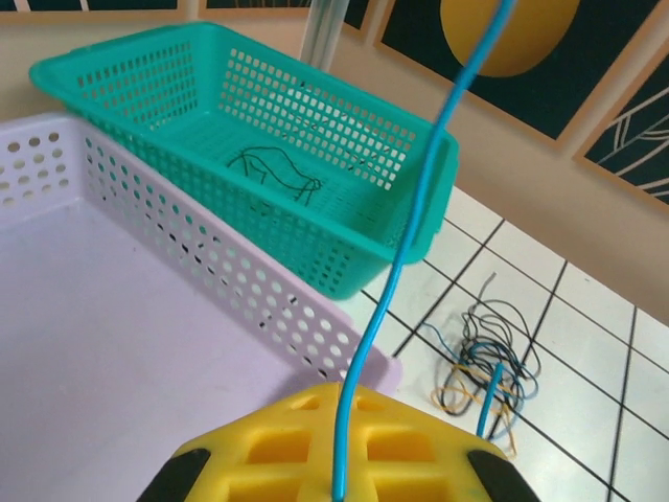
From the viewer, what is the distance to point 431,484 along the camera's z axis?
0.059 m

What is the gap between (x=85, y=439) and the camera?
0.819ft

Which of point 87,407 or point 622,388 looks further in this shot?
point 622,388

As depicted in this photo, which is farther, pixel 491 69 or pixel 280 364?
pixel 491 69

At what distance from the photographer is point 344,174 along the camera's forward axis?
20.92 inches

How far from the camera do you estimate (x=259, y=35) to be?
2.003ft

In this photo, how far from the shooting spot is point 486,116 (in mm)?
609

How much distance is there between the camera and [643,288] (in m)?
0.577

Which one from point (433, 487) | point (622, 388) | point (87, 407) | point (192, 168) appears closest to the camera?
point (433, 487)

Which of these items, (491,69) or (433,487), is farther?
(491,69)

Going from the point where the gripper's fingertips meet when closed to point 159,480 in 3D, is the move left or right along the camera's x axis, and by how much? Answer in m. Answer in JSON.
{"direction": "left", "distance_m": 0.026}

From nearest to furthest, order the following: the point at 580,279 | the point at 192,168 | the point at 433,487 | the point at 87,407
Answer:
1. the point at 433,487
2. the point at 87,407
3. the point at 192,168
4. the point at 580,279

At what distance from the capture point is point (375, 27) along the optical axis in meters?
0.652

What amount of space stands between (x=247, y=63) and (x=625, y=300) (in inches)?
22.78

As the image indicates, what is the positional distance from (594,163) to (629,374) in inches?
10.94

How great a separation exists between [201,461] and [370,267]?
271 millimetres

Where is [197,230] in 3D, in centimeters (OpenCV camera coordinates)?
(-10.3, -1.7, 31.5)

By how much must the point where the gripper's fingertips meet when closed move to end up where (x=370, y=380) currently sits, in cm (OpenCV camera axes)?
(2.3, 4.8, 17.5)

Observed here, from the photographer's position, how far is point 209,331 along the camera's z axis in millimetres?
326

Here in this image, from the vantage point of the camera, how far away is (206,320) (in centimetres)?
33.2

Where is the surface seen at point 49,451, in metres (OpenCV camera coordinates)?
(-0.166, 0.116, 0.241)

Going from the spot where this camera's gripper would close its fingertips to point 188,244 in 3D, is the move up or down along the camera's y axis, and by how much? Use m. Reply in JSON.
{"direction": "up", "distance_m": 0.041}

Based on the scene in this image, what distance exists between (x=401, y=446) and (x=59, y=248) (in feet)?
1.171

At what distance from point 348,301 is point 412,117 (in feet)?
0.778

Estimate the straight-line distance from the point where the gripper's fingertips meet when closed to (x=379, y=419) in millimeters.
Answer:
22

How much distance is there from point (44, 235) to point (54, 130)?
87 mm

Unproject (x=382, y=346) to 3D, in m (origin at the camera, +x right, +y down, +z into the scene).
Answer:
(0.044, 0.084, 0.371)
